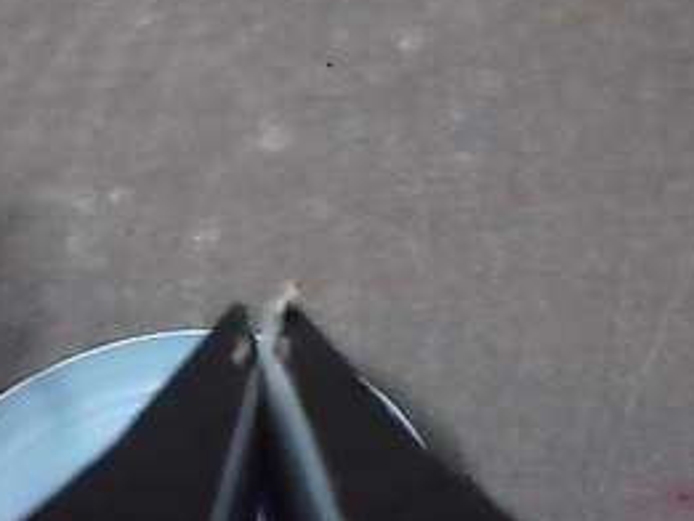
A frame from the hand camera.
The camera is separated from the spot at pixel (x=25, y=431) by 43.3 centimeters.
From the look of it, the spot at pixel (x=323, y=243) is 49.4 centimeters from the camera.
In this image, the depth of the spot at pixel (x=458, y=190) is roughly 50.0 centimeters.
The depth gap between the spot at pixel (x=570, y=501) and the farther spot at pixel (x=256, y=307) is 7.8 centimeters.
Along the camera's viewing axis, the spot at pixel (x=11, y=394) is 43.3 centimeters out.
